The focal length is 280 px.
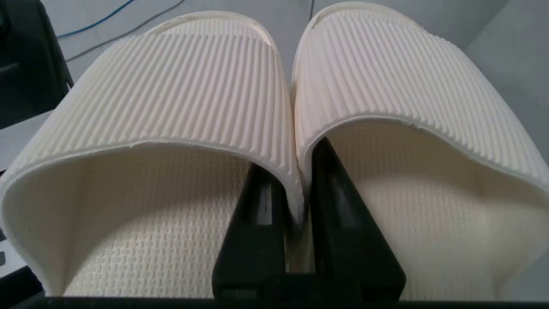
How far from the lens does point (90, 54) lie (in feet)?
2.825
